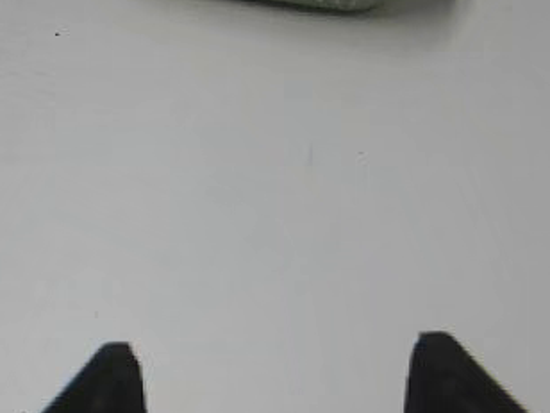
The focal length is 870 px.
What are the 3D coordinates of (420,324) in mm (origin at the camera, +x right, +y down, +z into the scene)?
(66, 53, 393)

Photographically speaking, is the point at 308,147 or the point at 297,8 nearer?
the point at 308,147

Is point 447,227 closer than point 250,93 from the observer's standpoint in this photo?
Yes

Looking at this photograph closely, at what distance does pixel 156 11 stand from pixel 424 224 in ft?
0.705

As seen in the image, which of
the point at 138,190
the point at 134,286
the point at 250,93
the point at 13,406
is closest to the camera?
the point at 13,406

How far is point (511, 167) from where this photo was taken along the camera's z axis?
0.454 meters

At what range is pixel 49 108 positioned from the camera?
0.474m

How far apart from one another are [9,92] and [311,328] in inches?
8.59

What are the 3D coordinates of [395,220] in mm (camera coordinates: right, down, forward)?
(59, 7, 430)

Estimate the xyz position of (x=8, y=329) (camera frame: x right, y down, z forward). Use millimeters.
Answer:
(-117, 54, 388)

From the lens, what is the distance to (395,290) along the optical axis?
15.90 inches

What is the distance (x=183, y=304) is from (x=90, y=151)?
108 mm

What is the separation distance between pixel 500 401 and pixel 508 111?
403mm

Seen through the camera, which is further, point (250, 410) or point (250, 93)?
point (250, 93)

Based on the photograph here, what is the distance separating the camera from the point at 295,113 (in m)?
0.476

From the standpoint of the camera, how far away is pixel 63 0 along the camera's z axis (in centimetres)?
53.1

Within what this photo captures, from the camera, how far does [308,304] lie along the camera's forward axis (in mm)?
398

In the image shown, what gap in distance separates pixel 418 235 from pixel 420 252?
0.011m

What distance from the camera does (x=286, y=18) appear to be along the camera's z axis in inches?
20.74

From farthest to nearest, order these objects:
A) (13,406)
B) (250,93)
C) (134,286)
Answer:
(250,93) > (134,286) > (13,406)

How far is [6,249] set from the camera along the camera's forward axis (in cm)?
41.5

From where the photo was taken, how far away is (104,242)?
0.418 m

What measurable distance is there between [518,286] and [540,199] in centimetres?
5.7
